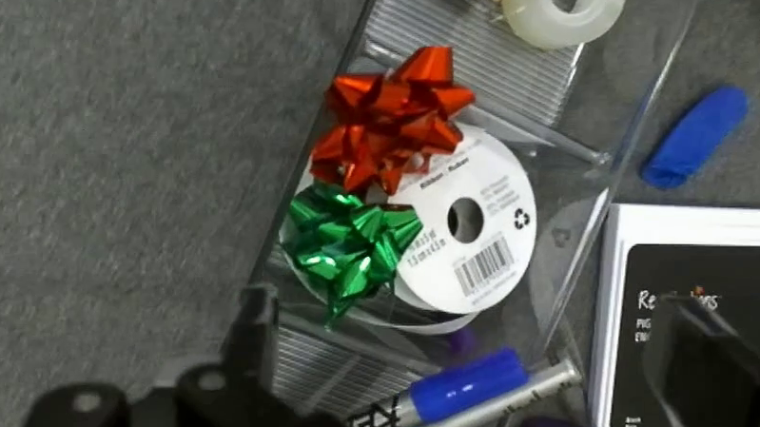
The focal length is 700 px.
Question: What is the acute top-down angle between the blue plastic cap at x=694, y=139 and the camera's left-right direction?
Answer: 46 degrees.

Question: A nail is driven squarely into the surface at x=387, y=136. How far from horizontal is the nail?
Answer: 45 degrees.

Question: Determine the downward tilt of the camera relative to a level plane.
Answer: 73 degrees.

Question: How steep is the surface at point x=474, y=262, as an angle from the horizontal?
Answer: 17 degrees.

